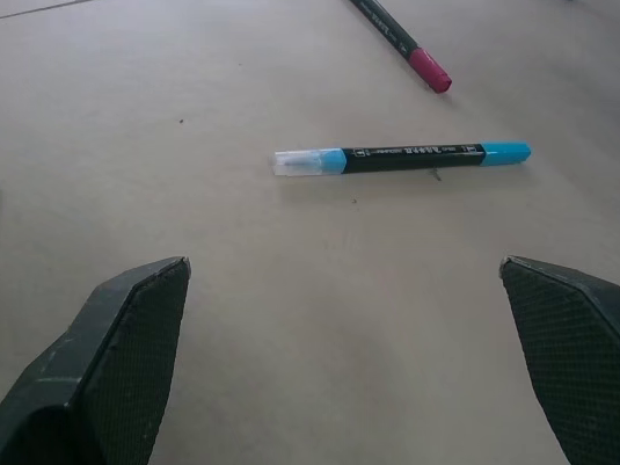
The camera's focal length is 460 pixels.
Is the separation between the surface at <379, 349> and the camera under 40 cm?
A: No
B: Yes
B
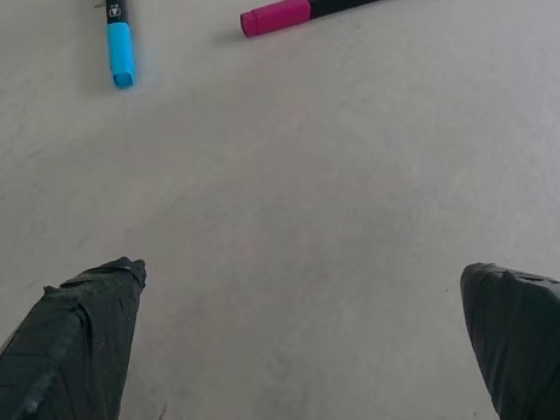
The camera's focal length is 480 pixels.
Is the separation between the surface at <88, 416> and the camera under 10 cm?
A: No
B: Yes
B
